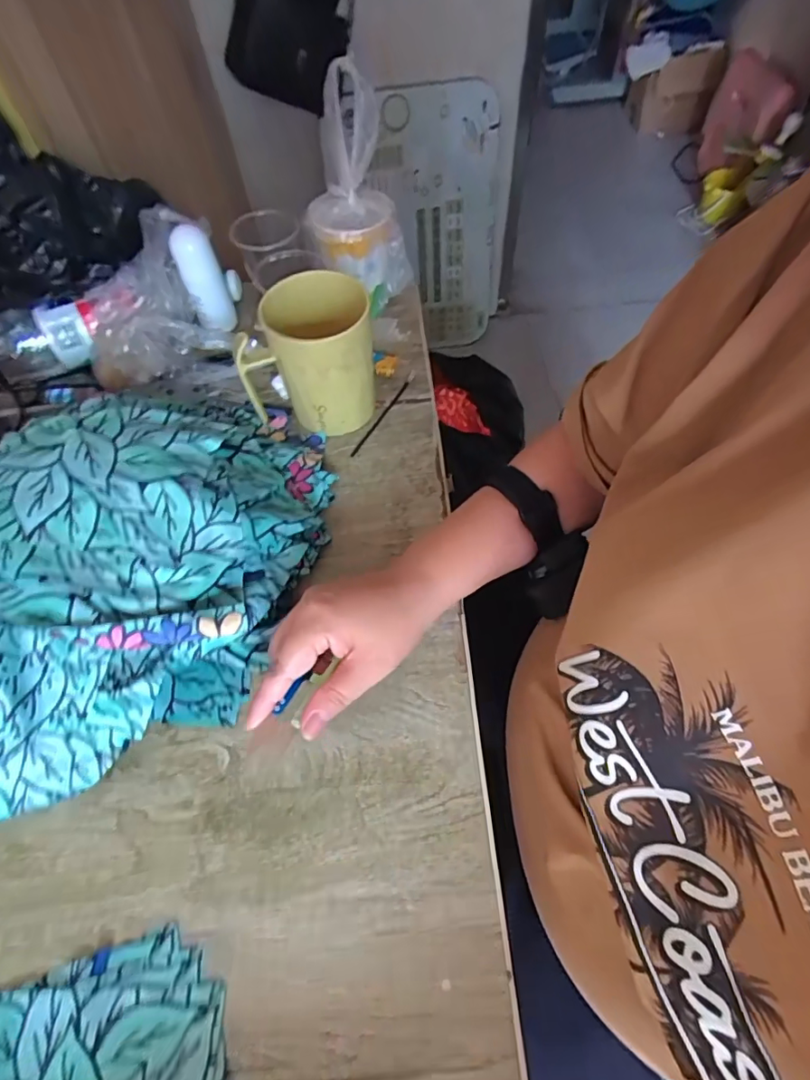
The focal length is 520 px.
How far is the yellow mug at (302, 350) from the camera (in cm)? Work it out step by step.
Endpoints: (324, 270), (324, 437)
Physical size: about 13.9 cm
Size in the image = 437 - 270 = 167 px
Distance from the camera = focal length * physical size / size in the image = 520 * 13.9 / 167 = 43.3 cm
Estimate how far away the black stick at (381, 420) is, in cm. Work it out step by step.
Endpoints: (413, 375), (351, 457)
Physical size: about 9.5 cm
Size in the image = sqrt((413 - 351)^2 + (457 - 375)^2) = 103 px
Distance from the camera = focal length * physical size / size in the image = 520 * 9.5 / 103 = 48.0 cm
